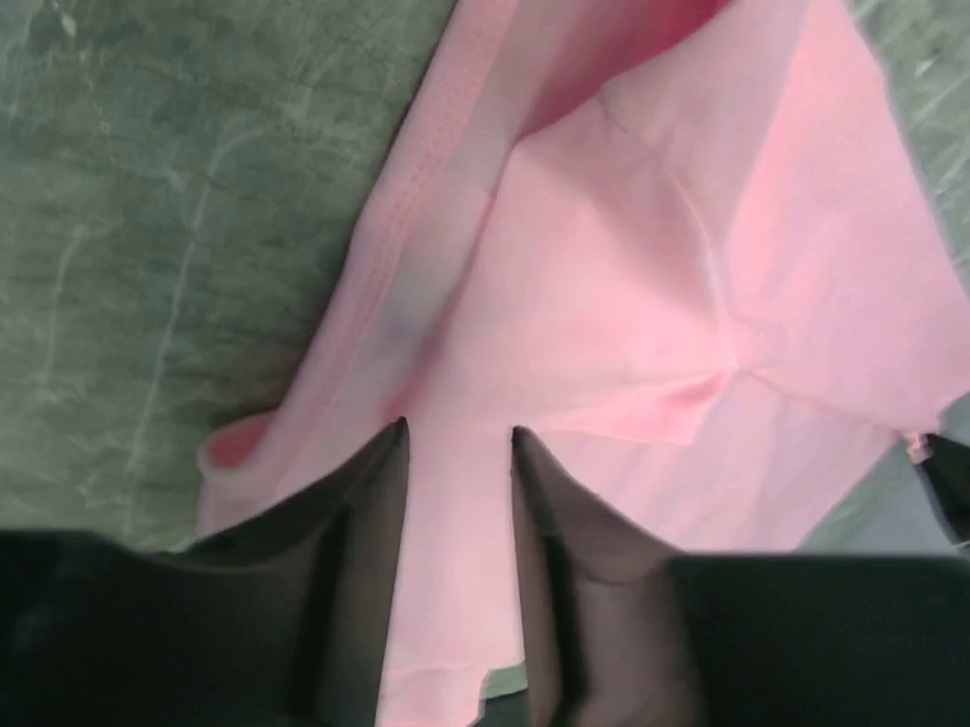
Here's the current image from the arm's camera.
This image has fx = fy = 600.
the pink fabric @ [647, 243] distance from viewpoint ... 0.20m
